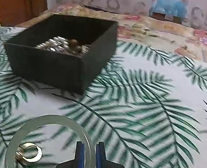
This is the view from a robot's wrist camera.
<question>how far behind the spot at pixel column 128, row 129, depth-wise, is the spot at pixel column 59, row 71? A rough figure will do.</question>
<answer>30 millimetres.</answer>
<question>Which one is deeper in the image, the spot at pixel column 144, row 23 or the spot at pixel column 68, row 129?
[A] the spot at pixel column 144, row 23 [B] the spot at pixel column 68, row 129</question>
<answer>A</answer>
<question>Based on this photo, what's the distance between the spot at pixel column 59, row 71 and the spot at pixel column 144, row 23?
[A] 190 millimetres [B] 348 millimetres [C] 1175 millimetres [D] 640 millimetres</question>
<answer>C</answer>
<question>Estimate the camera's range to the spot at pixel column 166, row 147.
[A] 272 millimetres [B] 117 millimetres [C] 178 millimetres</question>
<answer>C</answer>
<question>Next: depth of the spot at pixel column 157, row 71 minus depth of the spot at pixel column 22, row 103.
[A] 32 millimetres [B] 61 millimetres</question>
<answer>B</answer>
